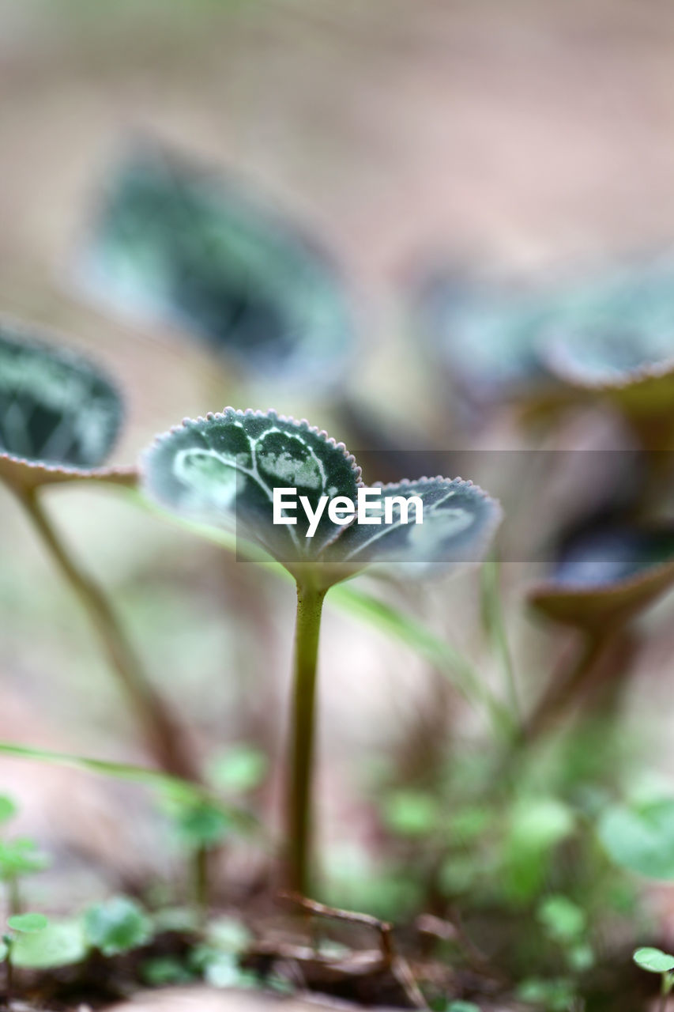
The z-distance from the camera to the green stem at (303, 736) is 13.4cm.
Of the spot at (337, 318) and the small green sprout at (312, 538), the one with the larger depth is the spot at (337, 318).
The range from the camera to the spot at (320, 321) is 19.7cm.
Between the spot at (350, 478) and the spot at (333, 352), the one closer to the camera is the spot at (350, 478).
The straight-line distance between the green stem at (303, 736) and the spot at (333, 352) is 7.1cm.
